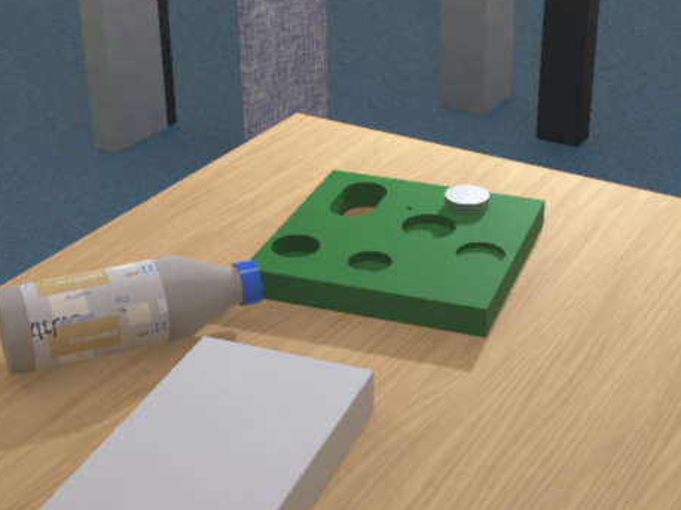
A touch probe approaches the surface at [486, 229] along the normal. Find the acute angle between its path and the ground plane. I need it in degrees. 90
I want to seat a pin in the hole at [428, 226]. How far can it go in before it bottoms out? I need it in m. 0.008
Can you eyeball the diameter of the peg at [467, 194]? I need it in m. 0.034
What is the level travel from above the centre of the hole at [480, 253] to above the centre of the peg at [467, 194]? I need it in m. 0.079
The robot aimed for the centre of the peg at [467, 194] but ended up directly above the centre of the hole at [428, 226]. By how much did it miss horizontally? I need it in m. 0.046
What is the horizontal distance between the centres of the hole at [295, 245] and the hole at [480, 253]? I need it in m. 0.136
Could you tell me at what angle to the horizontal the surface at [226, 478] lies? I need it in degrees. 0
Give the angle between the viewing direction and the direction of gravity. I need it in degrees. 62
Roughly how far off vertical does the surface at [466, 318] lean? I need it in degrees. 0
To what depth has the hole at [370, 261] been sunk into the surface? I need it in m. 0.008
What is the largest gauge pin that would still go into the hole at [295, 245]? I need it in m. 0.037
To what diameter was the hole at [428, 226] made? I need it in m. 0.042
